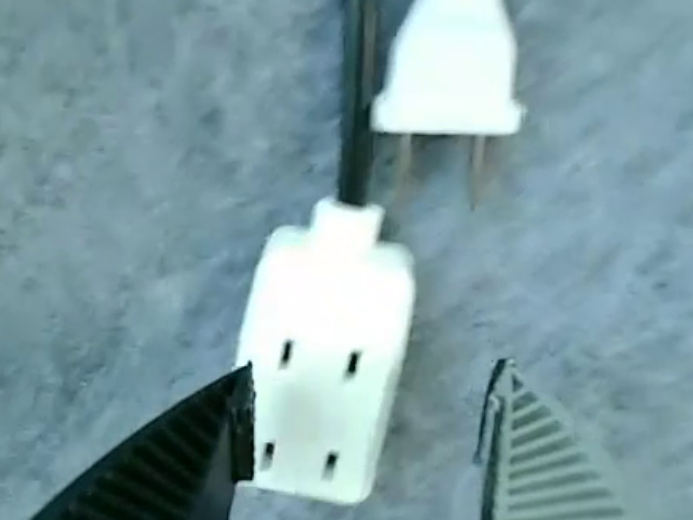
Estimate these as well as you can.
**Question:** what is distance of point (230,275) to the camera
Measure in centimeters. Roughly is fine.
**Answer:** Looks like 14 cm.

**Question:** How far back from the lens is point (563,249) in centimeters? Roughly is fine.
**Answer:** Roughly 14 cm from the viewpoint.

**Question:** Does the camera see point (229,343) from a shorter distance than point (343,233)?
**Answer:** No.

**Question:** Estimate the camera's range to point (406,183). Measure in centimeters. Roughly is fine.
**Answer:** 14 cm.

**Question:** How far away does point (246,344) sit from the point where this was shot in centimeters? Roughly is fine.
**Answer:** Around 13 cm.

